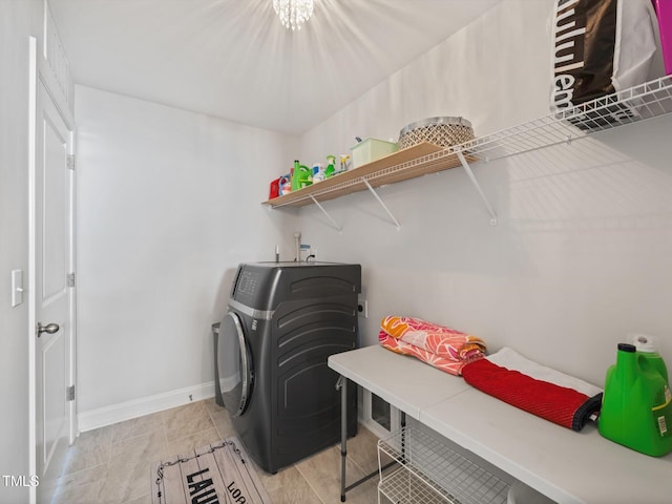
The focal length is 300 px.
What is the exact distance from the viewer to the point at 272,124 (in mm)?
2893

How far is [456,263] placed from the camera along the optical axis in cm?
163

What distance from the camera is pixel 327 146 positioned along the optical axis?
8.89 ft

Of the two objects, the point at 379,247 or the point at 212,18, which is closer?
the point at 212,18

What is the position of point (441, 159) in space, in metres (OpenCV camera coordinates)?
(0.52, -0.46, 1.48)

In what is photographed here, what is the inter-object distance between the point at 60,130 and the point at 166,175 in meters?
0.80

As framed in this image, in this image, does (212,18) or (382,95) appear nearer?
(212,18)

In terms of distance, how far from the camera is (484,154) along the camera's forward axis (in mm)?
1470

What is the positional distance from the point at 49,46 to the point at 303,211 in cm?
201

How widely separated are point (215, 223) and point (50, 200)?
124 cm

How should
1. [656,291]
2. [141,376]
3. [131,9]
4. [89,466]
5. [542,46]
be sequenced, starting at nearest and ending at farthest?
1. [656,291]
2. [542,46]
3. [131,9]
4. [89,466]
5. [141,376]

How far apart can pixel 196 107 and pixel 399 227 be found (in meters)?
2.01

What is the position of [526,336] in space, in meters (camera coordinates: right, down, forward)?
(0.85, 0.38, 1.34)

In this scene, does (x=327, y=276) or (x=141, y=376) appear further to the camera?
(x=141, y=376)

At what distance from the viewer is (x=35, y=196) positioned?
1.24 meters

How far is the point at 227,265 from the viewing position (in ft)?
9.23

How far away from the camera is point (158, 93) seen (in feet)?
7.65

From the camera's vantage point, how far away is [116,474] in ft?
5.81

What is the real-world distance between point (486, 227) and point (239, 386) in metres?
1.66

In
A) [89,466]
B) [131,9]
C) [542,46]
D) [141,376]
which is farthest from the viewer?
[141,376]

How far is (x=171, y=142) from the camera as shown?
2553 millimetres

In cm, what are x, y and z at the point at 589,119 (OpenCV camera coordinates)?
(85, -45, 101)

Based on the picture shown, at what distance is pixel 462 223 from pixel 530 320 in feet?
1.85
